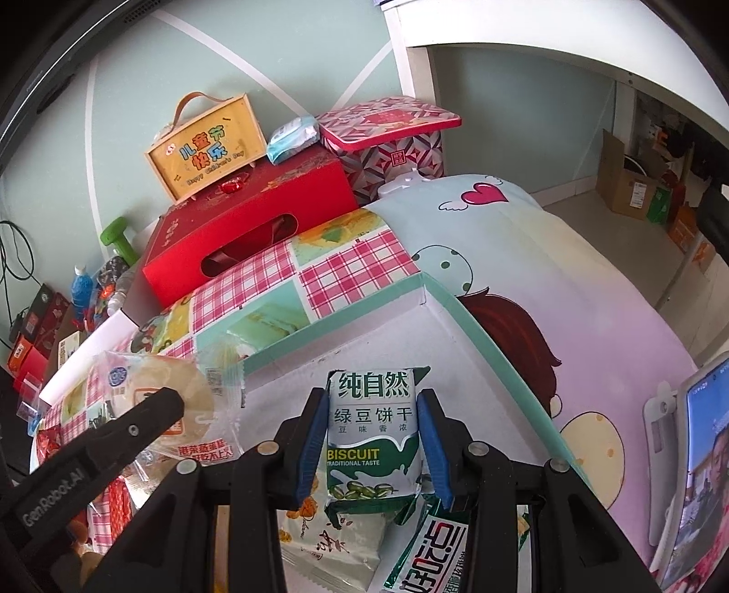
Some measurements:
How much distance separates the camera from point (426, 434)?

9.9 cm

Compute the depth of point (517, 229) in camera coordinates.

23.7 cm

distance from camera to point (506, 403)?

14.8 cm

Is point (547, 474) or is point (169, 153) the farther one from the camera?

point (169, 153)

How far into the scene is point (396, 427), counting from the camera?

10.6 cm

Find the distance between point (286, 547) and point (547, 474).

14.0 cm

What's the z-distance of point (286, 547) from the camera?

11.5 cm

